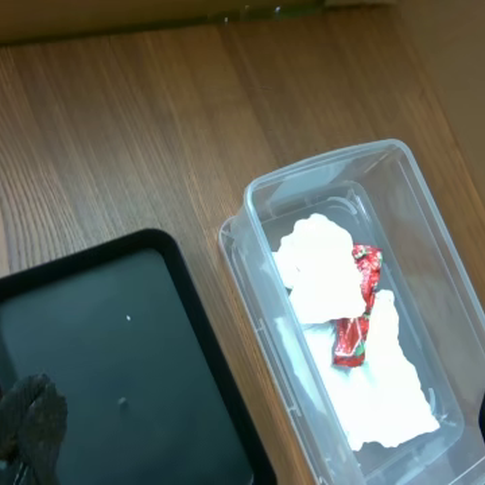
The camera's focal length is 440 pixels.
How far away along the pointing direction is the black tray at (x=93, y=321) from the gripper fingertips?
252 mm
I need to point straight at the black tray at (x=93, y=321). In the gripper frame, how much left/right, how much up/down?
162 mm to the left / 165 mm down
